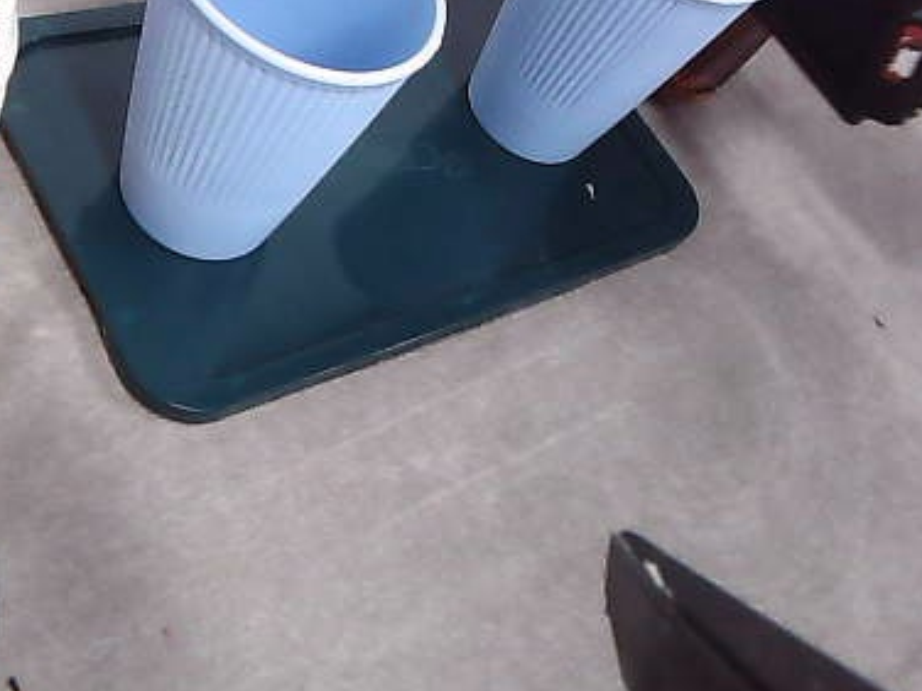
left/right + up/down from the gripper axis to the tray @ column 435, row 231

4.9 cm to the right, 5.1 cm down

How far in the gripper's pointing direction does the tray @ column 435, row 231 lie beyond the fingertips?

30.1 cm

